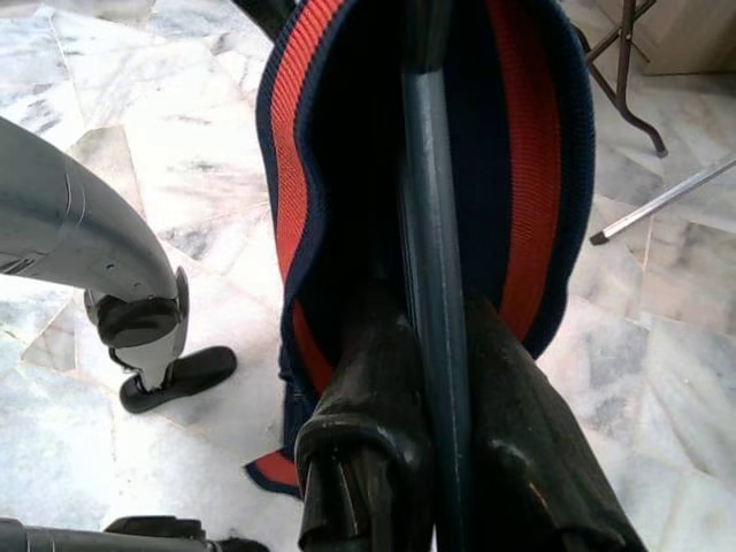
Input: I want to know how far point (x=311, y=369) is from the camera. In mm, please. Return JSON.
Output: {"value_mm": 95}
Input: I want to know how far point (x=468, y=423) is from the camera. In mm, please. Return JSON.
Output: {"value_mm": 61}
Input: I want to know how far point (x=598, y=412) is from the camera. In mm, please. Return JSON.
Output: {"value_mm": 851}
Input: I want to know how far point (x=151, y=350) is from the camera. In mm, please. Return JSON.
Output: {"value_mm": 523}
Input: I want to know how far point (x=621, y=29) is from the camera. In mm, please. Return JSON.
Output: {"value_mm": 923}
Input: I want to know how far point (x=52, y=89) is from the camera. In mm, please. Return JSON.
Output: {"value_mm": 1144}
